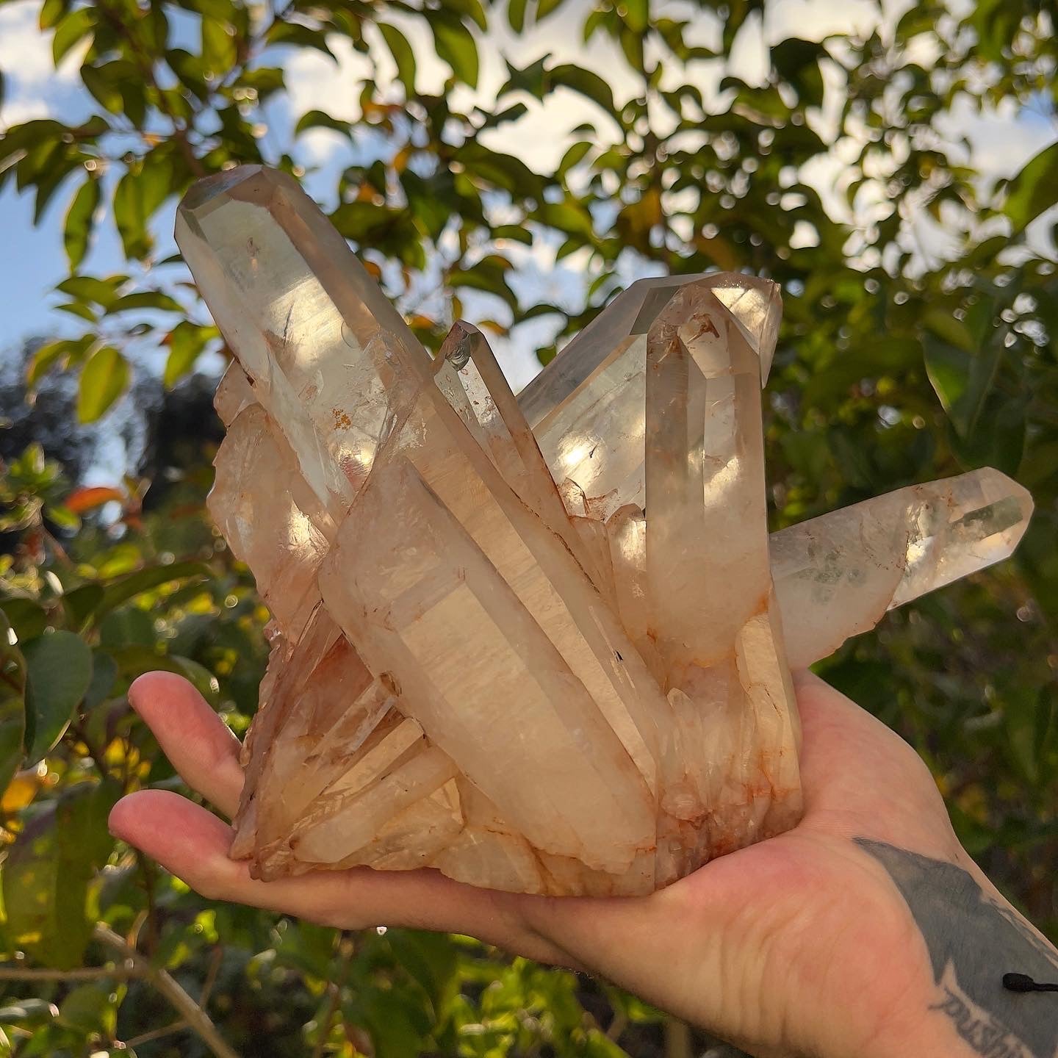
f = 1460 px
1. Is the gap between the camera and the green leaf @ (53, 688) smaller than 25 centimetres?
Nope.
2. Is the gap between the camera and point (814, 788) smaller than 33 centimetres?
Nope.
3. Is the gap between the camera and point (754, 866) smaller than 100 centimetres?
Yep.
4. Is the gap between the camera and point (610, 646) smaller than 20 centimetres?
Nope.
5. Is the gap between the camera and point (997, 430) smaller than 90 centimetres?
Yep.
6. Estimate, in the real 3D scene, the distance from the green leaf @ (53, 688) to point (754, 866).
That's roughly 255 millimetres.
